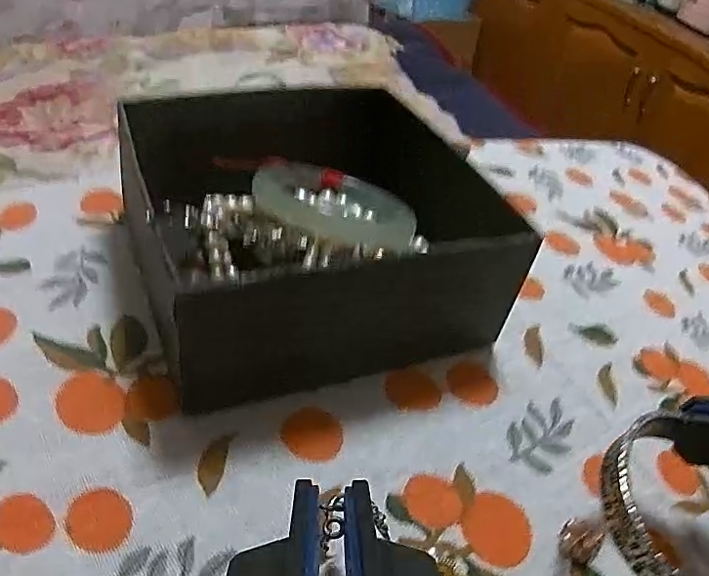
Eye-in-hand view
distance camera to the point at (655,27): 130.0 cm.
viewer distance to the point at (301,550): 9.2 cm.
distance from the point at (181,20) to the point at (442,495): 206.3 cm.
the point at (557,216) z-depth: 33.4 cm.
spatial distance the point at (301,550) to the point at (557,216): 28.5 cm.
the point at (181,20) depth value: 187.7 cm.
